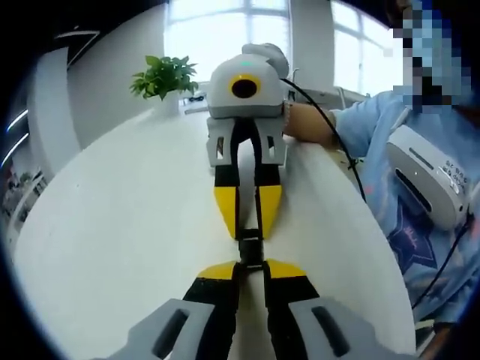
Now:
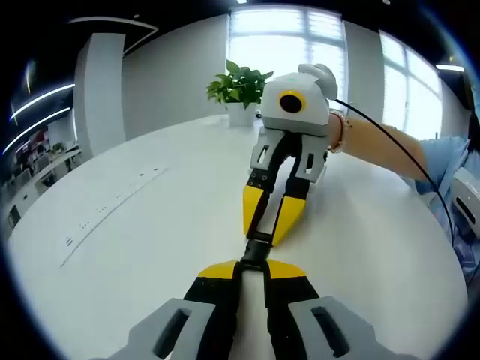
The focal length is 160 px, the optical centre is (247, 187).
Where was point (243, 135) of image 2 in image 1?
[157, 128]
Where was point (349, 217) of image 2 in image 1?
[183, 204]
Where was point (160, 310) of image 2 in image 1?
on the gripper
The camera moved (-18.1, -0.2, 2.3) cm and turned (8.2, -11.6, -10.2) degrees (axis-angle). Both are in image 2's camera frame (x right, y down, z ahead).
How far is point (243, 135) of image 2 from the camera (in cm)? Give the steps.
Match in image 1: (157, 128)
Lens distortion: too large to triangulate
Depth by eye ≈ 58.3 cm
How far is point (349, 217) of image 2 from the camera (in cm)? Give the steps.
Match in image 1: (183, 204)
Lens distortion: too large to triangulate
Depth by eye ≈ 17.6 cm
